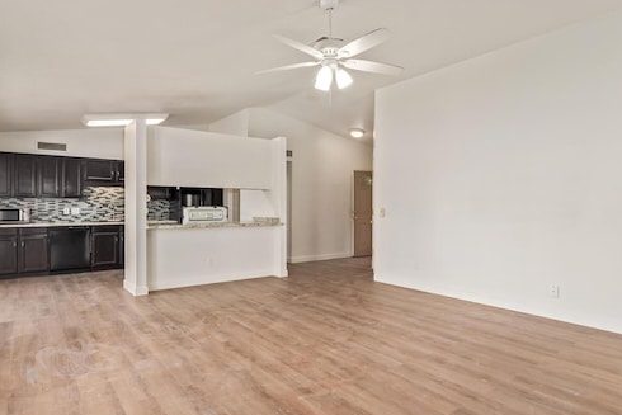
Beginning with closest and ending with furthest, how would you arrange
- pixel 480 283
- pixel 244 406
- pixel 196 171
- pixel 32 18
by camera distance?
pixel 244 406 < pixel 32 18 < pixel 480 283 < pixel 196 171

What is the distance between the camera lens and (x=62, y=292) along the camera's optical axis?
18.2 ft

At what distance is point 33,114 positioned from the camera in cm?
582

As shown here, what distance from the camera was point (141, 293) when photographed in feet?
17.6

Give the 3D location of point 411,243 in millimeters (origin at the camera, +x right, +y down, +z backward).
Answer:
(1495, 529, -5935)

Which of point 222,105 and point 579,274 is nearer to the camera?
point 579,274

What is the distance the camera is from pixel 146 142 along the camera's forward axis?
561 centimetres

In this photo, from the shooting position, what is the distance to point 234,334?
3796mm

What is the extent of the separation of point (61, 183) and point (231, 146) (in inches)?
130

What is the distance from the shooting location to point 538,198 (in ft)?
15.0

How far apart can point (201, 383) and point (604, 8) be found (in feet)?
16.2

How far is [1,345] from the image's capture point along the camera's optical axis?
3.45 m

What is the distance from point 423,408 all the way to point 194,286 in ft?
14.0

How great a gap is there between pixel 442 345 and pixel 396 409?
1.28 meters

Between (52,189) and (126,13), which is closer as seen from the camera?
(126,13)

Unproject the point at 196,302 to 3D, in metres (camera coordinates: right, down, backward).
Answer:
(-1.46, 1.21, -5.01)

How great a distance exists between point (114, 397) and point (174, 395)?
1.24 feet

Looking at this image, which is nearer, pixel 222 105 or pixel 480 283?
pixel 480 283

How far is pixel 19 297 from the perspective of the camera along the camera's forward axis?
17.2 ft

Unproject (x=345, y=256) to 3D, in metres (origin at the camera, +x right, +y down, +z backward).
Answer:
(0.80, 1.14, -9.18)

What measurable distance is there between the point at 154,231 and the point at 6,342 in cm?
234

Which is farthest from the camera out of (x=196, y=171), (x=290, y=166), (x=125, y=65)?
(x=290, y=166)

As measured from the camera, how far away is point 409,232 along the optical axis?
5.97 m
